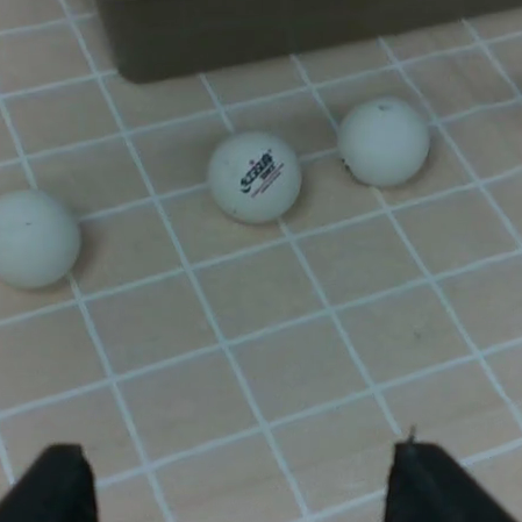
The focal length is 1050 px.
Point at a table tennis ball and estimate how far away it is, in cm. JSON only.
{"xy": [256, 163], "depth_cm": 42.9}
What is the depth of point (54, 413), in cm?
40.0
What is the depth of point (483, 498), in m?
0.10
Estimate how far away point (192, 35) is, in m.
0.47
